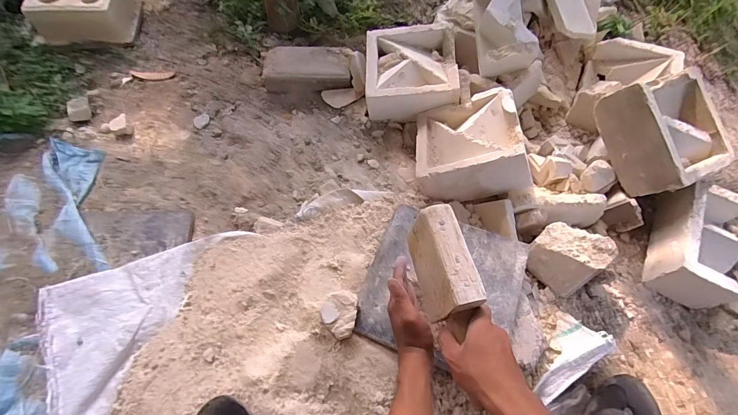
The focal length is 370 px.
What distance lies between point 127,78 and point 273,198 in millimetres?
579

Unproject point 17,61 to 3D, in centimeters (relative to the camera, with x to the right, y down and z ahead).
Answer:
(-90.8, -37.7, 94.4)

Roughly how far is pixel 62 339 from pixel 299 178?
486mm

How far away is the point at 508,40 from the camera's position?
0.75 metres

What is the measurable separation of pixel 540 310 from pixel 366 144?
48.6cm

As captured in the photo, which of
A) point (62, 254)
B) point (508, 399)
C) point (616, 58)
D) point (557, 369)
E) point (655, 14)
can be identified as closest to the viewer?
point (508, 399)

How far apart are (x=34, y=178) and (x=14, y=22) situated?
23.17 inches

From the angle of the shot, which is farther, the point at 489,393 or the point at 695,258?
the point at 695,258

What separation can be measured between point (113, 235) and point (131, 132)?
291 millimetres

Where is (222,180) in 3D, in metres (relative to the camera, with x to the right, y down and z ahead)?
(-0.320, -0.058, 0.797)

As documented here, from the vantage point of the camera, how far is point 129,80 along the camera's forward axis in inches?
37.94

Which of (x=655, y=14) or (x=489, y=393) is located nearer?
(x=489, y=393)

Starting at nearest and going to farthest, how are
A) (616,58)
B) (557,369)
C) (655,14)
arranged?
(557,369) → (616,58) → (655,14)

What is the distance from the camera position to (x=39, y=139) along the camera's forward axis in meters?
0.84

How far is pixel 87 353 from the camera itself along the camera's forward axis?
593 millimetres

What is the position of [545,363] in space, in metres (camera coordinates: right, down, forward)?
(0.291, 0.257, 0.603)

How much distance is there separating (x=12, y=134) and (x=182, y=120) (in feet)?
1.16

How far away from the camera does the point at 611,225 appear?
72.6 centimetres

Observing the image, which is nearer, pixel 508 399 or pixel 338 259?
pixel 508 399

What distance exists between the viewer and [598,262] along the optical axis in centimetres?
60.4

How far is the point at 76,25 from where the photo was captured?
97.8 centimetres

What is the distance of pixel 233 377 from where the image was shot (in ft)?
1.80

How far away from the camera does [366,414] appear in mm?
536
